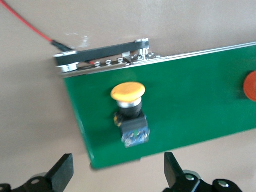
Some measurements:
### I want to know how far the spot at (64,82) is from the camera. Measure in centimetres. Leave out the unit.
18.8

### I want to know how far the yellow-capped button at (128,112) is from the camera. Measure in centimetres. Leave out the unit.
19.5

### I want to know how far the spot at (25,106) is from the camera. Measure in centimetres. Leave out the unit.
25.2

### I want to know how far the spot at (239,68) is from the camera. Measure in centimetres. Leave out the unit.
22.0

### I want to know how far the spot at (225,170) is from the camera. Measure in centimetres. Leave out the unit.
42.1

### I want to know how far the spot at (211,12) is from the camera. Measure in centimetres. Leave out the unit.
25.3

